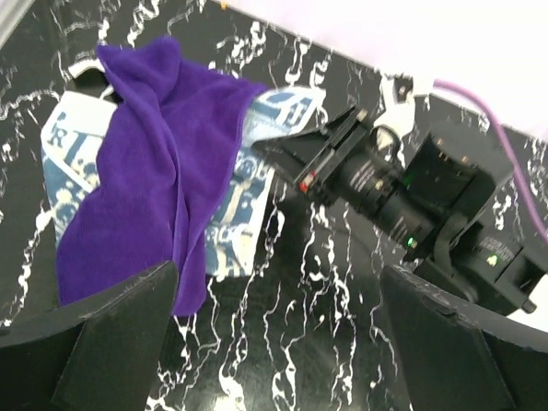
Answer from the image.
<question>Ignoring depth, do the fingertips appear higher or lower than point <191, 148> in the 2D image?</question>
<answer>lower</answer>
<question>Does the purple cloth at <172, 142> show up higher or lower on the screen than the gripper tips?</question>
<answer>higher</answer>
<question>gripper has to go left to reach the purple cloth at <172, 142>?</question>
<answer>yes</answer>
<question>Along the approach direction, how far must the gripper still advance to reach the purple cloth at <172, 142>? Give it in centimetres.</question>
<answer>20.7 centimetres</answer>
